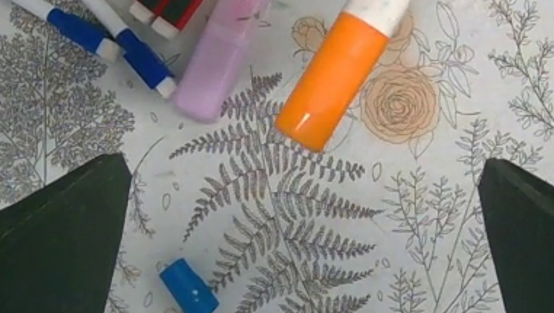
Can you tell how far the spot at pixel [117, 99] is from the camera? 32.9 cm.
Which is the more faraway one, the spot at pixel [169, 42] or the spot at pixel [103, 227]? The spot at pixel [169, 42].
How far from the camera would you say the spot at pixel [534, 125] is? 30.6 cm.
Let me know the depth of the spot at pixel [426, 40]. 30.9 cm.
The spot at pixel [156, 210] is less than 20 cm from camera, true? No.
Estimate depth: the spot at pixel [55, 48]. 33.1 cm.
